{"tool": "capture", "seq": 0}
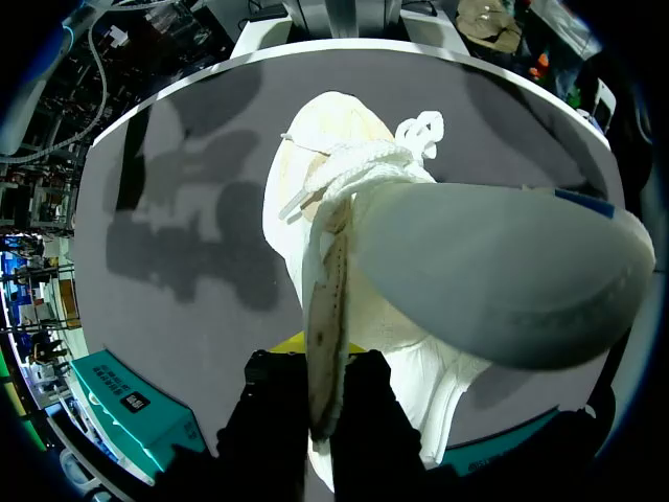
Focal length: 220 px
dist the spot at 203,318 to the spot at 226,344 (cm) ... 4.8
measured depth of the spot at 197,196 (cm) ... 25.7
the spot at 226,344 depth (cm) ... 25.2
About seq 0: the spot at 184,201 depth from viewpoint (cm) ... 26.1
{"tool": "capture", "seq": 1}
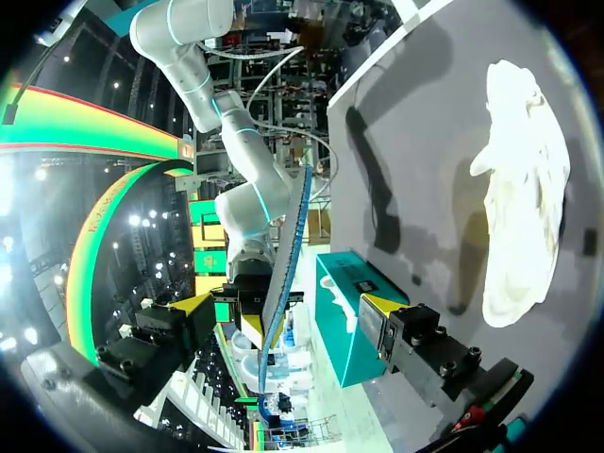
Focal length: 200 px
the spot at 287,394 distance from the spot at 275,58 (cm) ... 840.3
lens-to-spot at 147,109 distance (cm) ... 358.2
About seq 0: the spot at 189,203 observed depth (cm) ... 25.9
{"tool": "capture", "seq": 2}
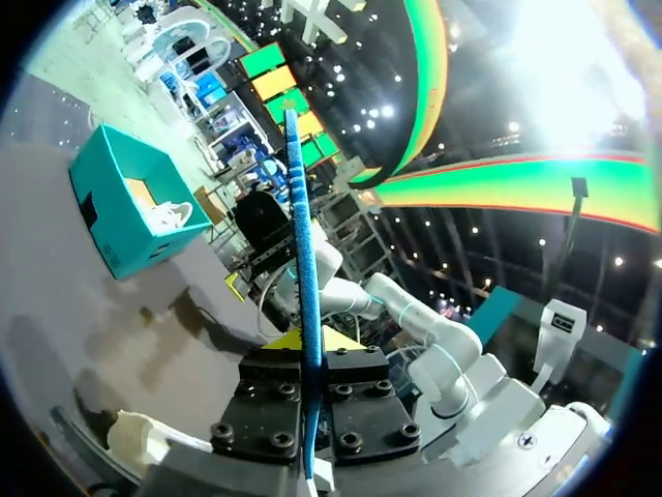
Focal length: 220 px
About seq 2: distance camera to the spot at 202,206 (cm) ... 277.7
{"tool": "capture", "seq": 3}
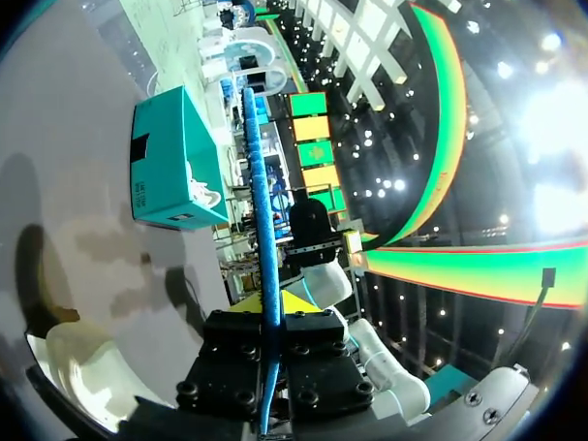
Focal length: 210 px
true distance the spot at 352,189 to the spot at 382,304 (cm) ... 429.8
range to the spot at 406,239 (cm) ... 529.2
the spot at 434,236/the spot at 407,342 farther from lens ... spot at 407,342
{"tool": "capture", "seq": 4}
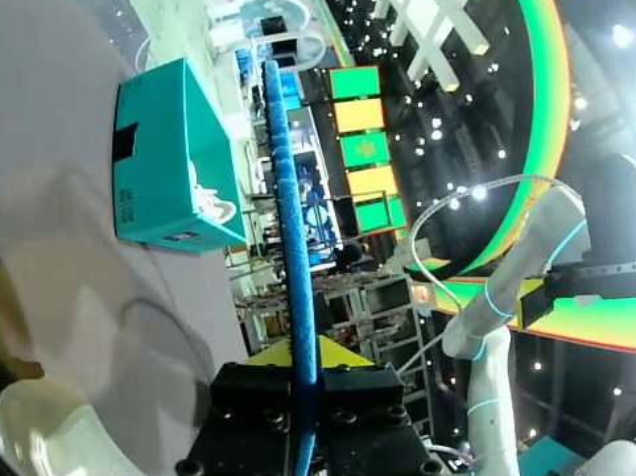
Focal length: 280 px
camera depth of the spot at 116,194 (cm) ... 34.3
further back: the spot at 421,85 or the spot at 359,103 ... spot at 359,103
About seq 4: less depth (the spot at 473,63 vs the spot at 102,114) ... spot at 102,114
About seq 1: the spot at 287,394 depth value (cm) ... 492.7
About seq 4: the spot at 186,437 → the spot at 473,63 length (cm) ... 616.9
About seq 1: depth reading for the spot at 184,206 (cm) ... 619.7
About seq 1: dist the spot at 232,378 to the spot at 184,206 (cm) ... 679.1
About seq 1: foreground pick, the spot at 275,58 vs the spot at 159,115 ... spot at 275,58
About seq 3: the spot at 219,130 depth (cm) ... 487.1
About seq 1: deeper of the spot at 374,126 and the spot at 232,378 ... spot at 232,378
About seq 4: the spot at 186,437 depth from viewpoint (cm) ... 34.6
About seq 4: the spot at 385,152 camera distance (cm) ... 720.7
